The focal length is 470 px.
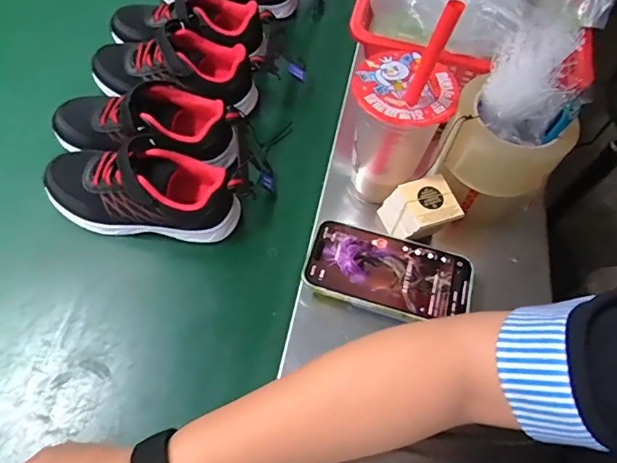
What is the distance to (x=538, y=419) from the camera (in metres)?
0.24

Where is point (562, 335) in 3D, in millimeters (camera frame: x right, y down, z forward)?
(129, 53, 236)

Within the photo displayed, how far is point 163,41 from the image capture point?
50.6cm

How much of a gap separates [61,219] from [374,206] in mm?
327

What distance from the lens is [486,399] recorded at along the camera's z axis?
26.5cm

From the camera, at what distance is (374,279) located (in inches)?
16.47

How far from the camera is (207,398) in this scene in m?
0.42

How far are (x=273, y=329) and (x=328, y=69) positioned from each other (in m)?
0.33

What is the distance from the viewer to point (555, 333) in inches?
9.41

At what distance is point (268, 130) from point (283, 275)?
0.20 m

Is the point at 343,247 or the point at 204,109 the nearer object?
the point at 343,247

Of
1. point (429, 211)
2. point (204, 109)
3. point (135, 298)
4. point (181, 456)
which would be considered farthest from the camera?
point (204, 109)

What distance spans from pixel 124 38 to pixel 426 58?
0.41 meters

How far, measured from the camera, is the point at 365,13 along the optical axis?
0.51 metres

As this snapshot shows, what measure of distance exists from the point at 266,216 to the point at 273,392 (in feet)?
0.80

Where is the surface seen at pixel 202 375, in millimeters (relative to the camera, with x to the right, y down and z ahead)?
(-97, 132, 426)

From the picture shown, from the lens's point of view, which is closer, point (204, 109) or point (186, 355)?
point (186, 355)

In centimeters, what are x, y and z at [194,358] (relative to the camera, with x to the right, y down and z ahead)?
(-10.6, 11.8, 43.2)

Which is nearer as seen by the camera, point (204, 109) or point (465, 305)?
point (465, 305)

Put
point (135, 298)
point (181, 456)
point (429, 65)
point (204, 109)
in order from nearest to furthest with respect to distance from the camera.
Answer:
point (181, 456) < point (429, 65) < point (135, 298) < point (204, 109)

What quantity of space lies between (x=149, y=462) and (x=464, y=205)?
34.8 centimetres

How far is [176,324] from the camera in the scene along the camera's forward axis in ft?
1.45

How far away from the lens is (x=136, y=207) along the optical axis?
1.466 feet
